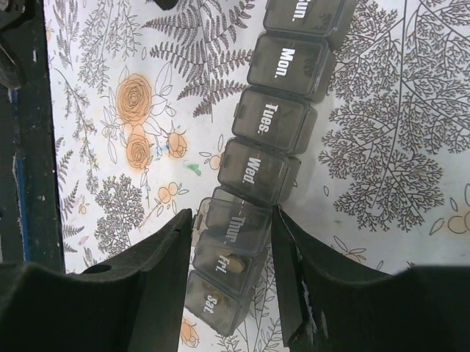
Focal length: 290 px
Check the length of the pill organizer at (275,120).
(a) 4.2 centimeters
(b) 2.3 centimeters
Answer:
a
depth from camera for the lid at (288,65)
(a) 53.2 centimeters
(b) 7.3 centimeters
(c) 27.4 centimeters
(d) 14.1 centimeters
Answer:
d
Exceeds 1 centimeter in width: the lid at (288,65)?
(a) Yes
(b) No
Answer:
a
